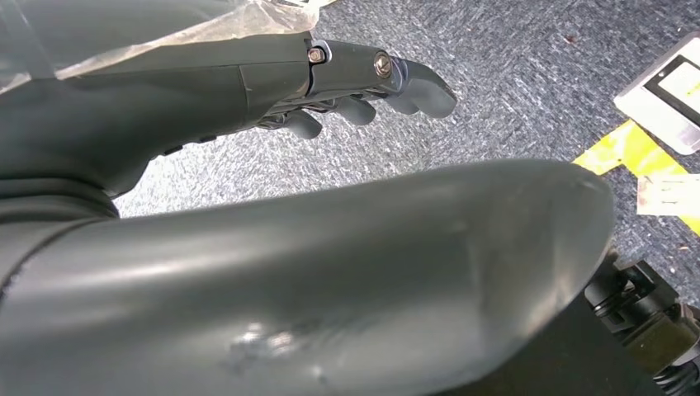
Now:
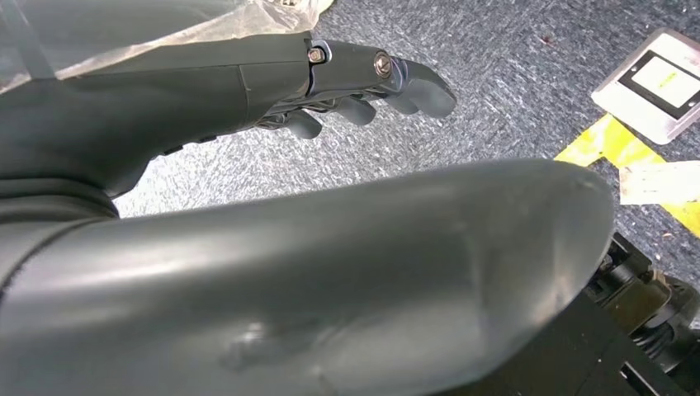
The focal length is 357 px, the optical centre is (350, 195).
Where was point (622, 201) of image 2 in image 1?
[639, 211]
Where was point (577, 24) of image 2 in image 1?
[604, 24]
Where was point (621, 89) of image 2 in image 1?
[646, 95]
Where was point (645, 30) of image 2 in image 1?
[676, 34]
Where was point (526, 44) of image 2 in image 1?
[548, 42]
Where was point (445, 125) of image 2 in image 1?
[459, 123]
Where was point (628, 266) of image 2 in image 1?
[653, 298]
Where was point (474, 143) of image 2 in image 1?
[488, 142]
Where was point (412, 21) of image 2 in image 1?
[430, 12]
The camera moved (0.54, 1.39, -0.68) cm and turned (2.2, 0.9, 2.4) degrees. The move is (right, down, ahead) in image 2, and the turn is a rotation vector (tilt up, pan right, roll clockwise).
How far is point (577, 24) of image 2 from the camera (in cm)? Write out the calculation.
In image 1: (604, 24)
Lens distortion: small
Corrected for the turn = (604, 24) rotated by (-2.2, -0.9, -2.4) degrees = (584, 32)
Shift in y = 32 - 24 = 8 px, too small to triangulate
Depth: about 49.7 cm
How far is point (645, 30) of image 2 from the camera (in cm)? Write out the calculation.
In image 1: (676, 34)
Lens distortion: small
Corrected for the turn = (676, 34) rotated by (-2.2, -0.9, -2.4) degrees = (654, 39)
Shift in x = 654 - 645 = 9 px, too small to triangulate
Depth: about 45.3 cm
